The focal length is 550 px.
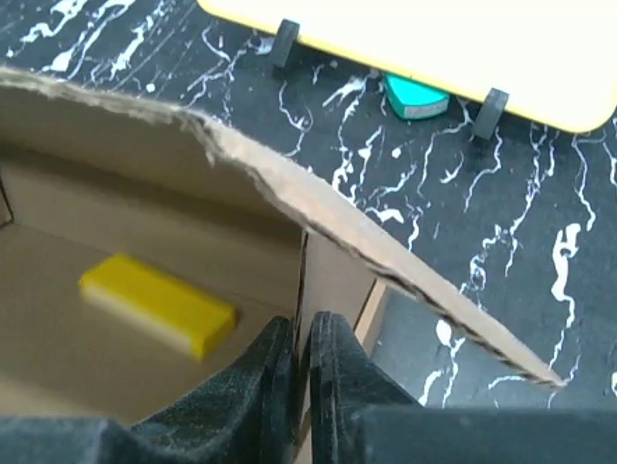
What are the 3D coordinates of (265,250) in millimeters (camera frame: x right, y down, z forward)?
(-23, 10, 298)

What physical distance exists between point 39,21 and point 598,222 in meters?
0.448

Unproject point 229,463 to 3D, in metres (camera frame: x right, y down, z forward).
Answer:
(-0.009, 0.028, 0.065)

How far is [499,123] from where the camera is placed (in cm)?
37.2

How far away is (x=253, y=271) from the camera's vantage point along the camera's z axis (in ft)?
1.005

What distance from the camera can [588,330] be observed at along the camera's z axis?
0.990 ft

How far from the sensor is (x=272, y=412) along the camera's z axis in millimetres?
101

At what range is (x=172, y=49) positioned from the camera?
1.419ft

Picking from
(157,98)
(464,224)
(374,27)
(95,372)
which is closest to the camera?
(95,372)

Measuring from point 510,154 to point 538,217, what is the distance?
49 millimetres

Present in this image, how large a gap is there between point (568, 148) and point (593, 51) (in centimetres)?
6.2

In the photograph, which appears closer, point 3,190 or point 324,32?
point 3,190

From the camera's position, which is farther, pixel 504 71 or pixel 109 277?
pixel 504 71

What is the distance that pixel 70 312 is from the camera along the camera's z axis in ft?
0.984

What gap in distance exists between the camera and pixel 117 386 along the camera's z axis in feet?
0.875

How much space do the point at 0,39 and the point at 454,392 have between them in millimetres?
436

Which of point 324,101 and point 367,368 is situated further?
point 324,101

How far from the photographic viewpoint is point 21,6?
0.471m

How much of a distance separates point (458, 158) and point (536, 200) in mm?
57

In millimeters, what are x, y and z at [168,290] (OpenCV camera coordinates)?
(-78, 33, 309)

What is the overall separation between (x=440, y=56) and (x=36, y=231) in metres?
0.280

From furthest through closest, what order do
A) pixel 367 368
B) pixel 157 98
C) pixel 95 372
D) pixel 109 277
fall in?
pixel 157 98
pixel 109 277
pixel 95 372
pixel 367 368

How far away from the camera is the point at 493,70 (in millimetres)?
347
